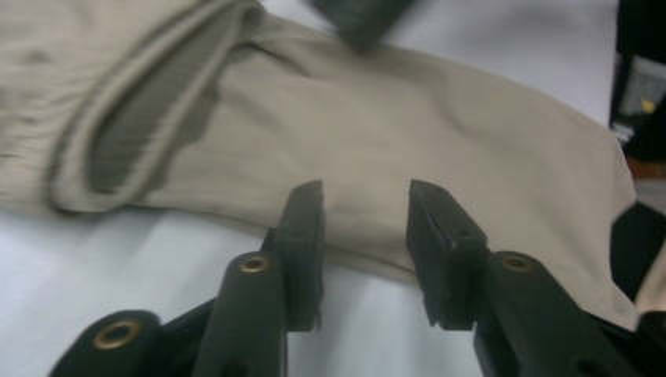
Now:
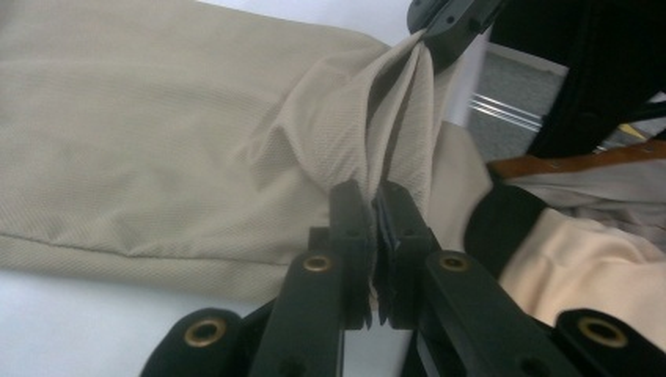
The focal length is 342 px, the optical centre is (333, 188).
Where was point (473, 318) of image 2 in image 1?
on the gripper
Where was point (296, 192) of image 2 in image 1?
hidden
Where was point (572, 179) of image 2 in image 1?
out of view
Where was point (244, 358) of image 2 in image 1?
on the gripper
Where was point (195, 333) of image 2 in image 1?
on the gripper
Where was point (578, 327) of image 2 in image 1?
on the gripper
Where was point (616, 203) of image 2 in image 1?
out of view
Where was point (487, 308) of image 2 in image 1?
on the gripper
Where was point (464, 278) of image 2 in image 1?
on the gripper
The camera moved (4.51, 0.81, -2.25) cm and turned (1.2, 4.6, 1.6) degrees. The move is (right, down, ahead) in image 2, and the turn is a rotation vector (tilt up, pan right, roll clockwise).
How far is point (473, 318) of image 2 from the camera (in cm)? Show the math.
Same point in image 1: it moves with the camera, so can't triangulate
Depth ≈ 5.5 cm
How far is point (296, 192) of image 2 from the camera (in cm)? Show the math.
Same point in image 1: hidden, so can't triangulate
Depth ≈ 15.1 cm
